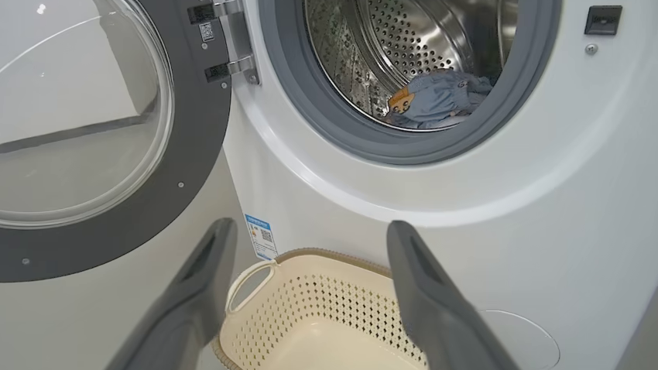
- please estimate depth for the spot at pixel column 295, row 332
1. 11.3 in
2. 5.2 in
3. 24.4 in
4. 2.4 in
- 3
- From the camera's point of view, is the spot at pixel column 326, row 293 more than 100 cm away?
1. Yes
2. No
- 2
